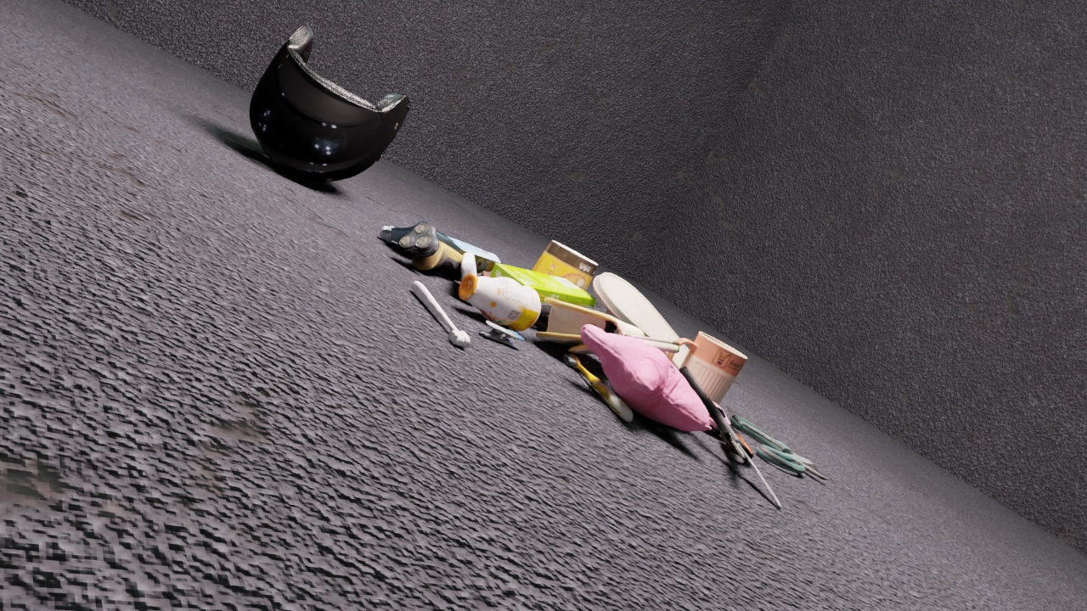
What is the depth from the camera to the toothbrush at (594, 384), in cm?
93.4
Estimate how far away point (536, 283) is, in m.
1.191
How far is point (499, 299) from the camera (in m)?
0.971
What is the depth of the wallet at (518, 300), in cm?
119.1
